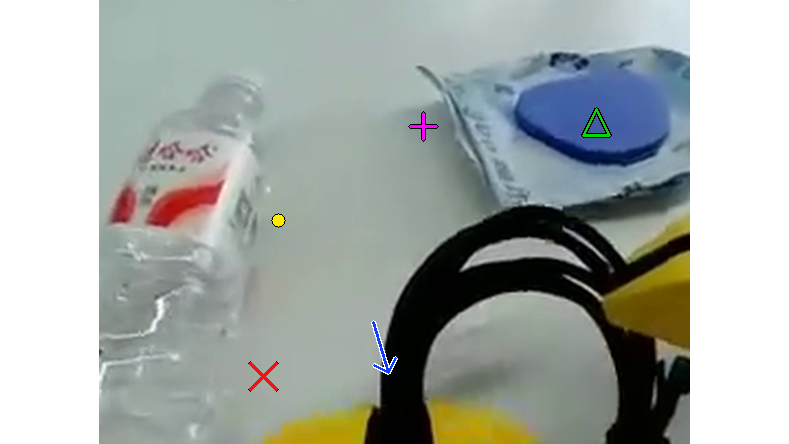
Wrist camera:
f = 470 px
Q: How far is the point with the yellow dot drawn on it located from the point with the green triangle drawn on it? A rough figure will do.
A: 19 centimeters
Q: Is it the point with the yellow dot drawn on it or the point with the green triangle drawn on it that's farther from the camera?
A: the point with the green triangle drawn on it
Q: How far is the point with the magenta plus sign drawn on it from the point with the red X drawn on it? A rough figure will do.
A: 16 centimeters
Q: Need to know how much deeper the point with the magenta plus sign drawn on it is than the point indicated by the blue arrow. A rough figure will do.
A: 13 centimeters
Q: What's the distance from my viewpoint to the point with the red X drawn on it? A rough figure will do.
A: 17 centimeters
